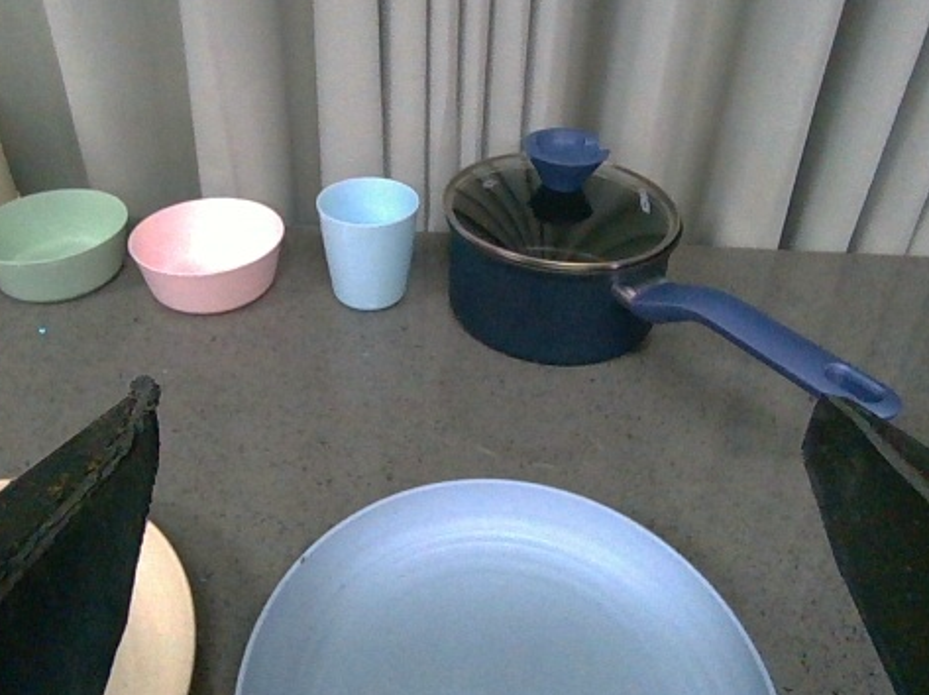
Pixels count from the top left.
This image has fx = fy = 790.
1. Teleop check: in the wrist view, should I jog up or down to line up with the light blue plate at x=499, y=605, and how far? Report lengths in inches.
down 10.8 inches
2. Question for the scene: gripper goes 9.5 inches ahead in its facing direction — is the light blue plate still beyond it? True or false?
false
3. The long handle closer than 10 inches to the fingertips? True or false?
false
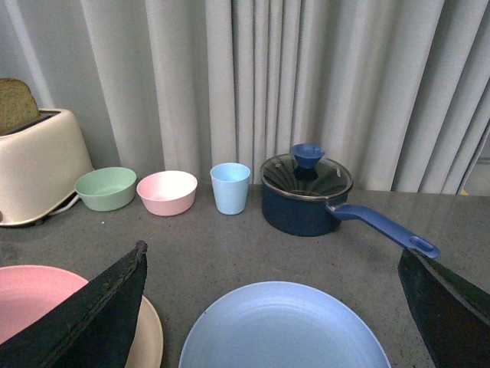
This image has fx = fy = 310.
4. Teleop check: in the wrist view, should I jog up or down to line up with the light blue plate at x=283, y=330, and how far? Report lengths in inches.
down 10.7 inches
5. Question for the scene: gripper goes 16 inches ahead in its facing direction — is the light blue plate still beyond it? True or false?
false
